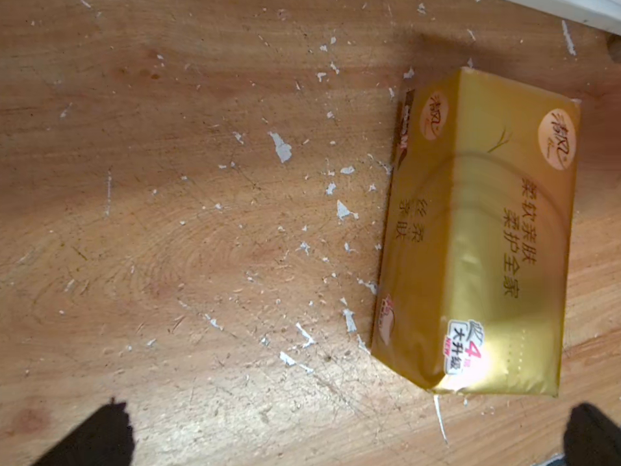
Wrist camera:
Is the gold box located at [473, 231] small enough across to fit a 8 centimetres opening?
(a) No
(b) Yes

(a) No

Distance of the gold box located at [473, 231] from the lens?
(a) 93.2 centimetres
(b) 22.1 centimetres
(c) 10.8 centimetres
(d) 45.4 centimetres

(b) 22.1 centimetres

